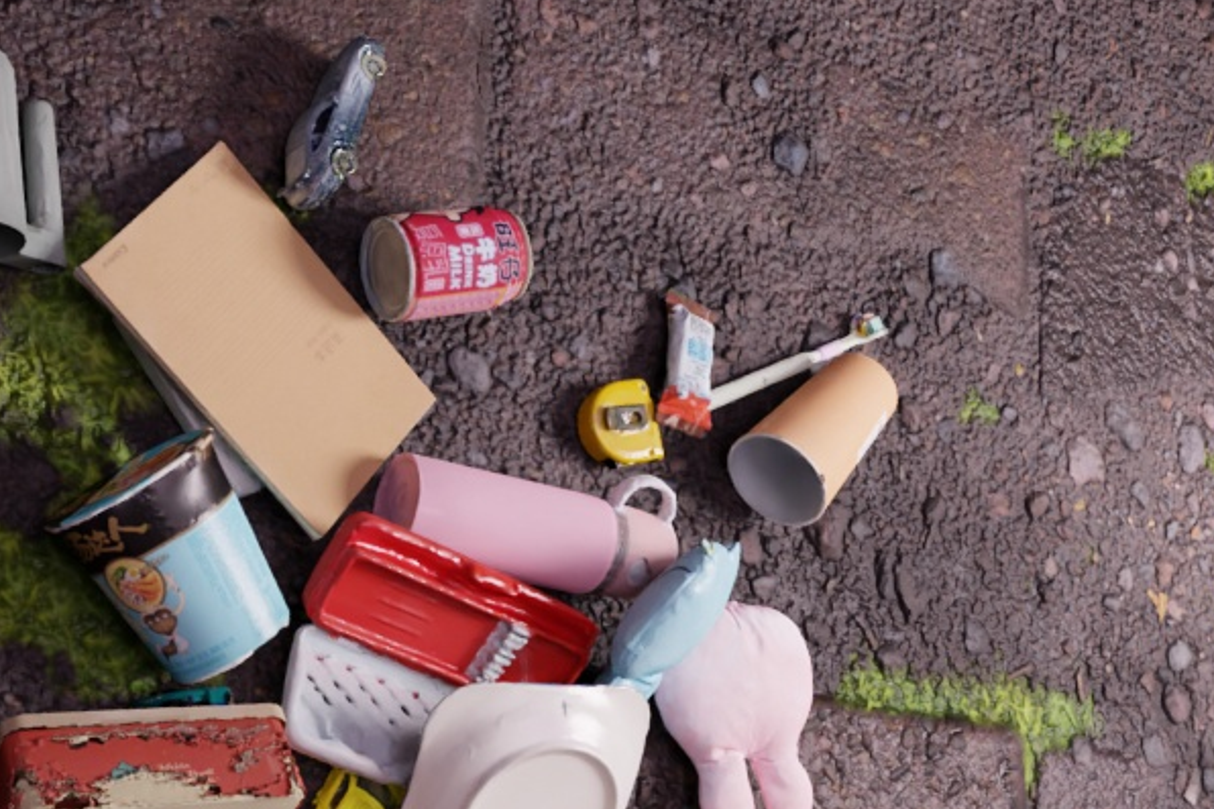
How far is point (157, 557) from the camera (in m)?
1.017
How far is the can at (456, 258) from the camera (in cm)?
119.4
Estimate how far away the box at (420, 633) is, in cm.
115.5
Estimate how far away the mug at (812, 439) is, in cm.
132.5
